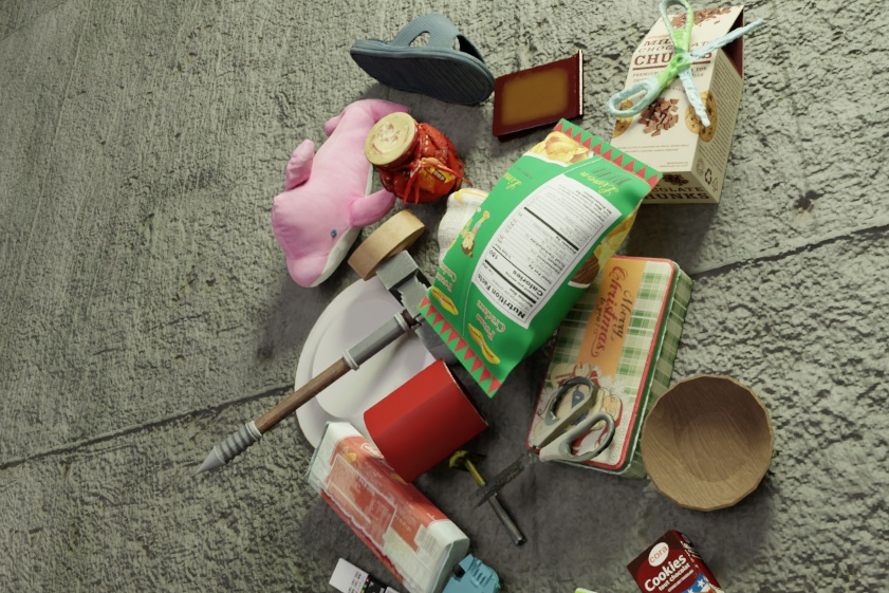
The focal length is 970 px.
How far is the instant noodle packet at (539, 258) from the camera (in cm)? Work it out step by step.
Endpoints: (612, 146), (451, 351)
True span ≈ 25.4 cm
Span in pixels = sqrt((612 - 451)^2 + (351 - 146)^2) = 261 px
Depth = focal length * true span / span in pixels = 970 * 25.4 / 261 = 94.4 cm
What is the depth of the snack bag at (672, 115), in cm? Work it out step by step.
Endpoints: (700, 10), (662, 203)
True span ≈ 20.0 cm
Span in pixels = sqrt((700 - 662)^2 + (203 - 10)^2) = 197 px
Depth = focal length * true span / span in pixels = 970 * 20.0 / 197 = 98.5 cm
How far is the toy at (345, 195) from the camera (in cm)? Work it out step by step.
Endpoints: (407, 107), (280, 247)
True span ≈ 23.3 cm
Span in pixels = sqrt((407 - 280)^2 + (247 - 107)^2) = 189 px
Depth = focal length * true span / span in pixels = 970 * 23.3 / 189 = 119.6 cm
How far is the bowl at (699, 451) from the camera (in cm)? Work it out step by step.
Endpoints: (707, 374), (707, 511)
True span ≈ 11.8 cm
Span in pixels = 511 - 374 = 137 px
Depth = focal length * true span / span in pixels = 970 * 11.8 / 137 = 83.5 cm
